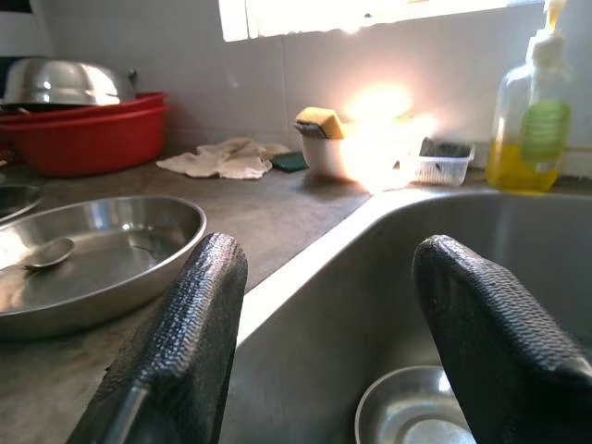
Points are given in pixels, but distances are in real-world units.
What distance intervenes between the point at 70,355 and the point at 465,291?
0.716 ft

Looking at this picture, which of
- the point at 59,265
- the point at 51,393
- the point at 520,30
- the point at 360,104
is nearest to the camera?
the point at 51,393

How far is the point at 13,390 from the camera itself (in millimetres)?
187

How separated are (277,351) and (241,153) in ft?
1.47

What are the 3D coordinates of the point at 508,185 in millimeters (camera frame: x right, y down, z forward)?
(232, -35, 411)

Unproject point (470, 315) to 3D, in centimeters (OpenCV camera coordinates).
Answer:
(3.3, 1.9, 7.2)

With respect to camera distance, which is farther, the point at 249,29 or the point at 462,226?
the point at 249,29

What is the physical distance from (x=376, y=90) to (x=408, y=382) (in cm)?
37.8

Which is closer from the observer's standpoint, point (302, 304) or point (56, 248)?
point (302, 304)

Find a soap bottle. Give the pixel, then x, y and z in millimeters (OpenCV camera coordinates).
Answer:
(536, 116), at (237, -101, 371)

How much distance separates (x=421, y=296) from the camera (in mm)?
98

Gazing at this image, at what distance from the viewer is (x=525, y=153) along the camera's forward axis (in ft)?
1.26

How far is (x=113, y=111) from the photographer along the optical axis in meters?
0.57

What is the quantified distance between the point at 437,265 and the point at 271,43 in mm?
602

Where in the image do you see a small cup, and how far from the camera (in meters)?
[324,159], 0.473 meters

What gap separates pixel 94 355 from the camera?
0.21 meters

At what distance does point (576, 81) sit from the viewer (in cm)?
39.8

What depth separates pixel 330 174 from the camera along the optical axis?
1.585 feet

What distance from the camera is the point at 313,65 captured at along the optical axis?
1.884 feet
